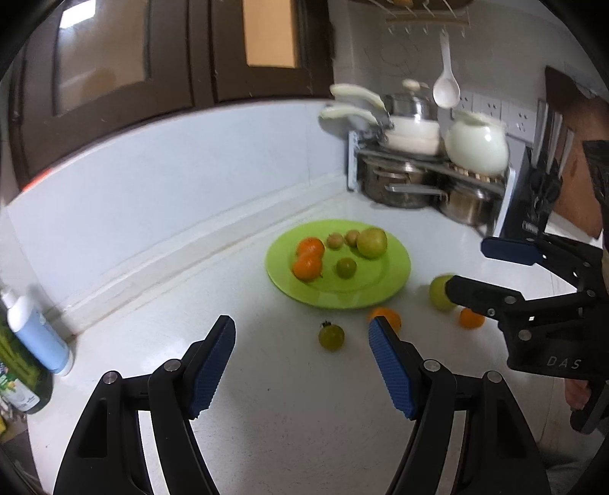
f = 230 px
What depth does the camera see the green plate at pixel (388, 282) at (inches)? Just the number.
11.8

Taking 30 inches as the threshold, is pixel (217, 266) beyond it from the camera? Answer yes or no.
No

Pixel (157, 133) is it farther from camera than pixel (245, 109)? Answer yes or no.
No

What's the length of the vector from the green plate at pixel (388, 282) to the green tomato at pixel (331, 337) (inches)? Just the number.
4.8

From where this photo was taken, how far away is the green tomato at pixel (331, 337) (inches)? Just the number.
9.0

What's the range from the camera to pixel (453, 173) (inches)? Just the number.
14.9

Is pixel (286, 446) further back in the scene than the green apple at pixel (439, 293)? Answer yes or no.
No

